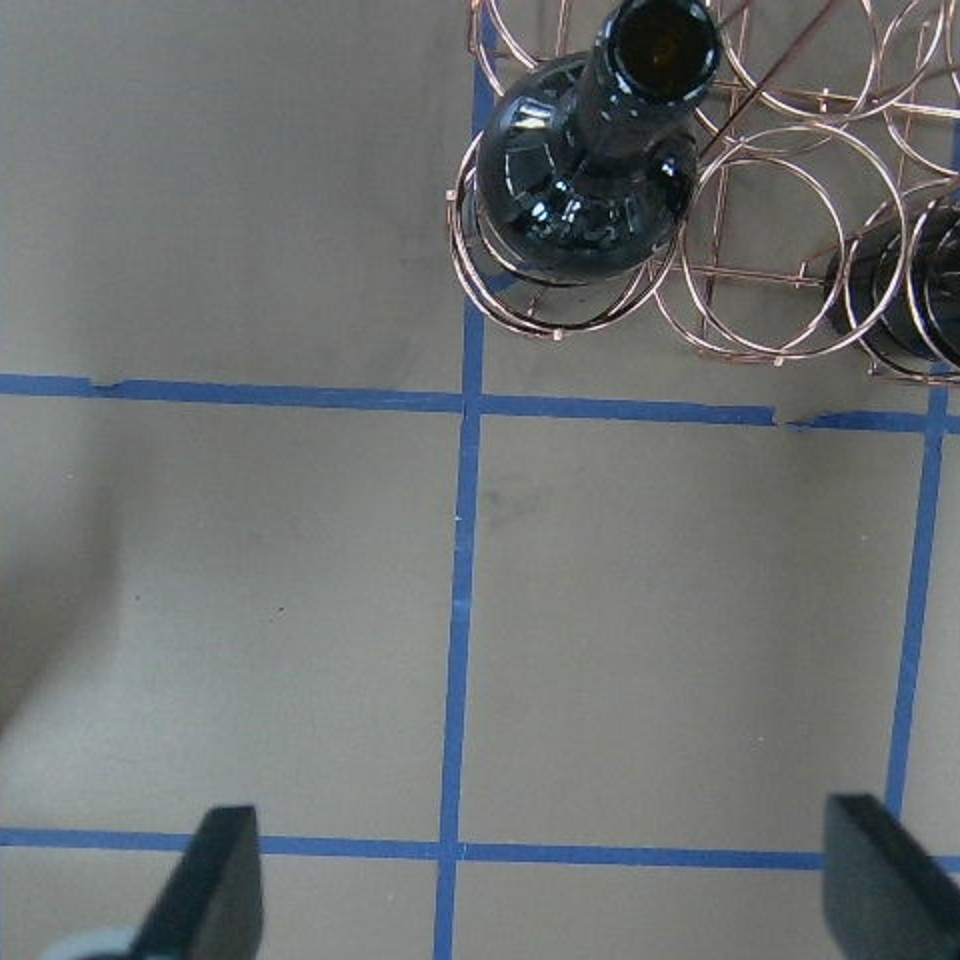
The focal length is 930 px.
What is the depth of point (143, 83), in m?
0.446
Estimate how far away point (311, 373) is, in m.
0.465
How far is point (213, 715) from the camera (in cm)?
48.6
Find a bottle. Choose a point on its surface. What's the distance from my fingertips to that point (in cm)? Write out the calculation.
Where the fingertips would meet: at (534, 814), depth ≈ 16.0 cm
Bottle: at (589, 159), depth ≈ 26.0 cm
Ahead = object depth − fingertip depth = 26.0 − 16.0 = 10.0 cm
Right of the fingertips ≈ 2.2 cm
Down from the fingertips ≈ -14.7 cm
Total distance = √(ahead² + right² + down²) = √(10.0² + 2.2² + (-14.7)²) = 17.9 cm
